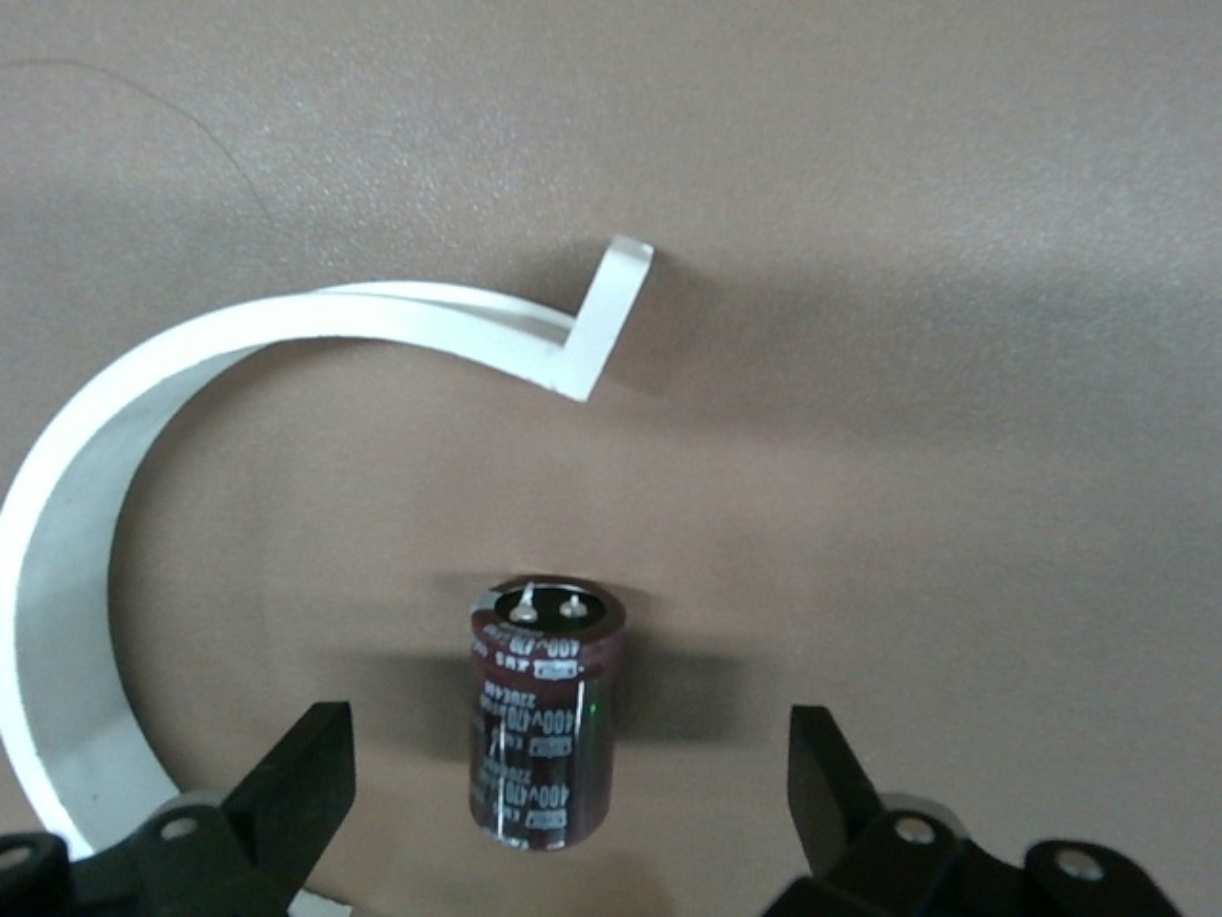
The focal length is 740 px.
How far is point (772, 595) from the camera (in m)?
0.158
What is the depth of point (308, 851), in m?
0.130
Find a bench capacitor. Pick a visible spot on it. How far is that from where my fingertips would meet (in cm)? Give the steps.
Where the fingertips would meet: pixel (570, 746), depth: about 16.4 cm
Bench capacitor: pixel (547, 719), depth: about 13.7 cm
Forward = object depth - fingertip depth = 13.7 - 16.4 = -2.7 cm
Right of the fingertips: about -0.3 cm
Down from the fingertips: about -1.5 cm
Straight-line distance = sqrt(forward^2 + right^2 + down^2) = sqrt((-2.7)^2 + (-0.3)^2 + (-1.5)^2) = 3.1 cm
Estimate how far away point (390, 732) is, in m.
0.172
